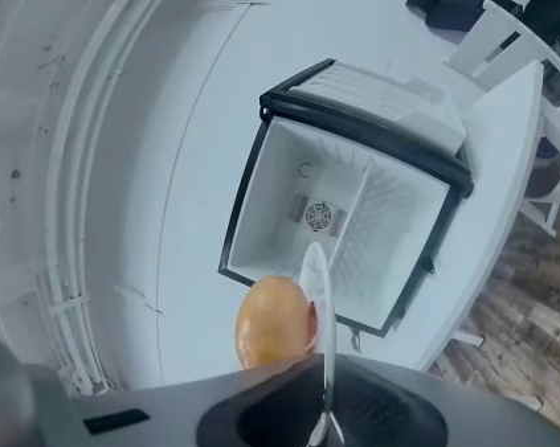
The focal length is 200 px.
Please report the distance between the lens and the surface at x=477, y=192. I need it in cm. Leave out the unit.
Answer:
28.1
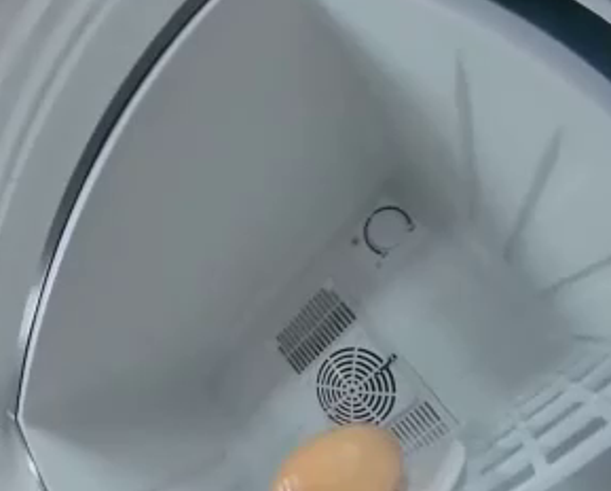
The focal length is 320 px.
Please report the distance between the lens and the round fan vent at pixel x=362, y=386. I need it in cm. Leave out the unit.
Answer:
27.3
